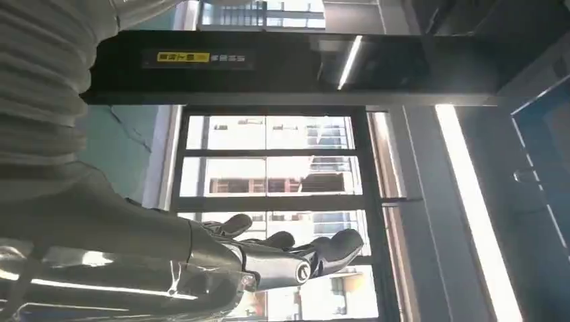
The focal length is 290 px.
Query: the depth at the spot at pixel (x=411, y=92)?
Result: ~50.9 cm
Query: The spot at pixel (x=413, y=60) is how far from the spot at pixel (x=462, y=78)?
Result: ~9.1 cm
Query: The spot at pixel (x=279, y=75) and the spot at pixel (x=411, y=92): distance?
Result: ~23.4 cm
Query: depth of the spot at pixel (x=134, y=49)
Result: ~52.8 cm
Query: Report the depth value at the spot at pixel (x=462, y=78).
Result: ~51.9 cm
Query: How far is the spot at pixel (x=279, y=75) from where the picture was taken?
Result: ~51.8 cm
